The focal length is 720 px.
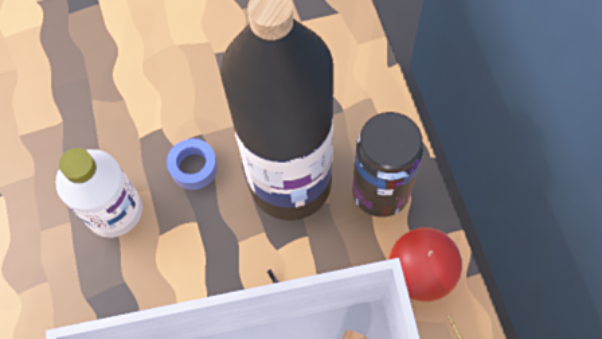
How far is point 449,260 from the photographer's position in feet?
2.21

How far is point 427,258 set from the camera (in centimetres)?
67.1

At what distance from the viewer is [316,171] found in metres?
0.67

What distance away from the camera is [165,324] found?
634 millimetres

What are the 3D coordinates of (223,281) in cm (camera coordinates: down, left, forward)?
(11.5, 7.9, 73.7)

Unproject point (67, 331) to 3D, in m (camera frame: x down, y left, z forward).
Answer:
(0.134, 0.192, 0.599)

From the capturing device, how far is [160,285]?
0.74 meters

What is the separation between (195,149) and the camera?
783 mm

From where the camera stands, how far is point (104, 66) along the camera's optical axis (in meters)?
0.84

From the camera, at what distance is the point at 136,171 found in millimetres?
788

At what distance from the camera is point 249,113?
549 millimetres
